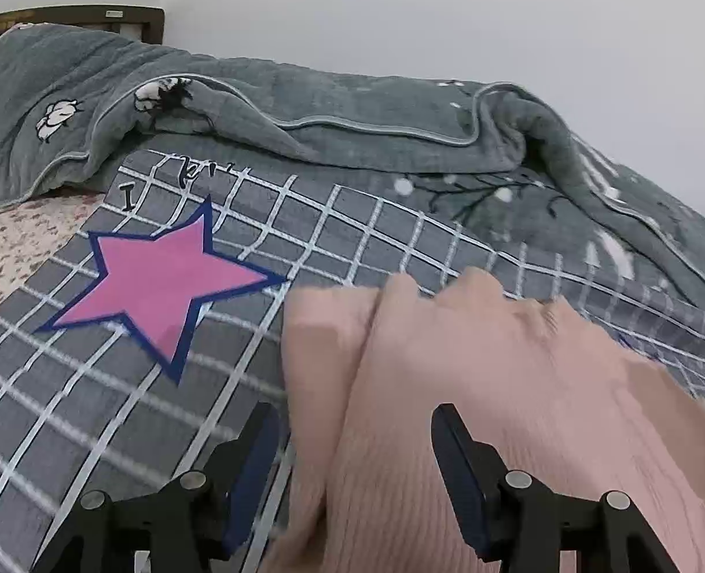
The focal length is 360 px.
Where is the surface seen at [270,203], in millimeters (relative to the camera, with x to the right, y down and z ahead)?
(-74, -75, 309)

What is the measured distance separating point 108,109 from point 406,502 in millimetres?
443

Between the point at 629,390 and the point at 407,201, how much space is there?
0.921 ft

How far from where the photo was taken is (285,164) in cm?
34.3

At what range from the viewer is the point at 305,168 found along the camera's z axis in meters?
0.346

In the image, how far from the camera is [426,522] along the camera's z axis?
106 millimetres

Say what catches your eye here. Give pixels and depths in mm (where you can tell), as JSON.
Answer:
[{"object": "dark wooden headboard", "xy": [69, 15]}, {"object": "bunched grey quilt", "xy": [360, 138], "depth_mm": 353}, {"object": "pink ribbed sweater", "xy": [505, 410], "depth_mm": 179}, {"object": "pink star", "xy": [158, 283], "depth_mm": 228}, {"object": "grey checked bedspread", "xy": [71, 468], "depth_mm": 108}]

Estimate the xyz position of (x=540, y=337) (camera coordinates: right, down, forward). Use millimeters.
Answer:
(155, 39, 263)

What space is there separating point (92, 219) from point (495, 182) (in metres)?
0.411

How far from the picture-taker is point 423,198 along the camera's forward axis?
0.363 m

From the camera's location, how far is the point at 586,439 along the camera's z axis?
0.169m

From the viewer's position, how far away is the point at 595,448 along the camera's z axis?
16.4 cm

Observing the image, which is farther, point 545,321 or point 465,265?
point 465,265

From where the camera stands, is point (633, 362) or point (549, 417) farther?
point (633, 362)

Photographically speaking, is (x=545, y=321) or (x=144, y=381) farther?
(x=545, y=321)

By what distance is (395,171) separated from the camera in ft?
1.184

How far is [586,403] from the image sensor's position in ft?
0.656

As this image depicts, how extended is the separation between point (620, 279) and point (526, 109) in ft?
0.725
